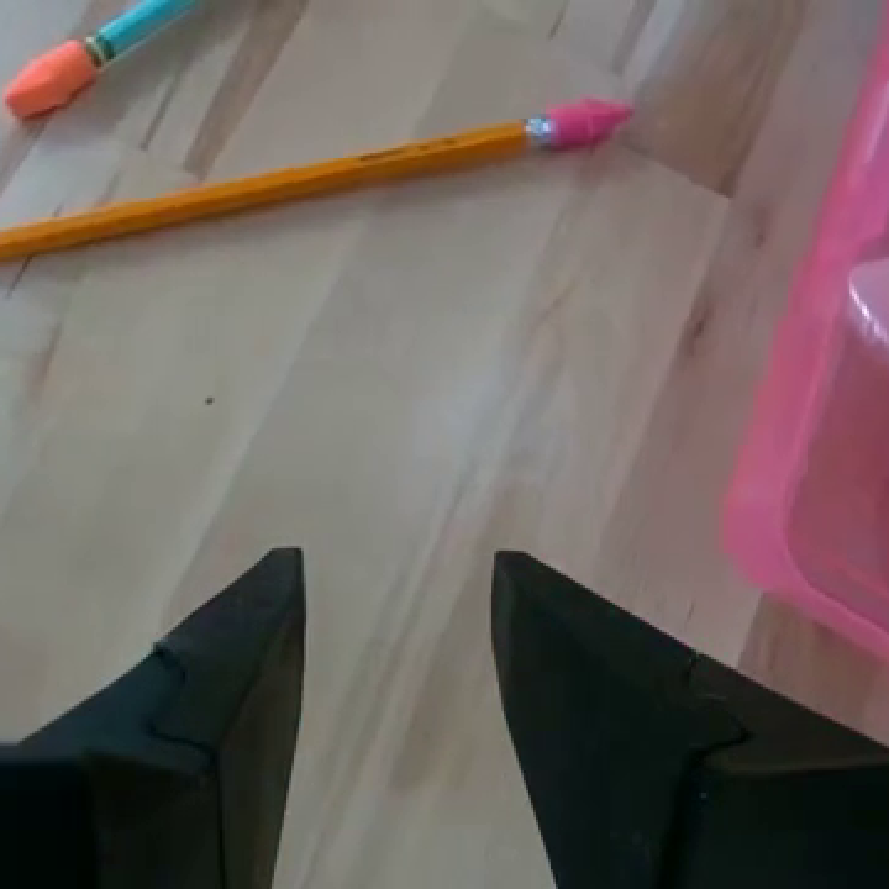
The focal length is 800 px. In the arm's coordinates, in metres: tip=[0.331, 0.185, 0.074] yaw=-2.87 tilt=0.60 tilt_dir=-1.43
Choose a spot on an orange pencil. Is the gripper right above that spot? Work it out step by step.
Orange pencil: at (584, 122)
Spot straight below the gripper: (353, 616)
Gap right in the image ≈ 0.062 m
Gap up in the image ≈ 0.131 m
Image right, in the arm's axes = (cos(yaw), sin(yaw)) = (cos(-2.87), sin(-2.87)) = (-0.963, -0.268)
Image up, in the arm's axes = (-sin(yaw), cos(yaw)) = (0.268, -0.963)
Move = gap right · image right + gap up · image up = 0.062 · (-0.963, -0.268) + 0.131 · (0.268, -0.963) = (-0.025, -0.143) m
New position = tip + move = (0.331, 0.185) + (-0.025, -0.143) = (0.306, 0.042) m
Length of the move = √((-0.025)² + (-0.143)²) = 0.145 m
Lined up (within 0.02 m)? 0.145 ≥ 0.02, so no
